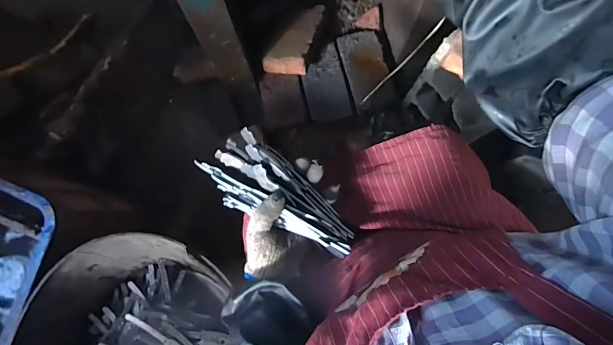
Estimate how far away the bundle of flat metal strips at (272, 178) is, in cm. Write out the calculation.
Edges: (219, 149), (337, 257)
True span ≈ 20.6 cm
Apparent span = √((337 − 219)² + (257 − 149)²) = 160 px
Focal length ≈ 350 px
Distance = focal length × true span ÷ apparent span = 350 × 20.6 ÷ 160 = 45.1 cm
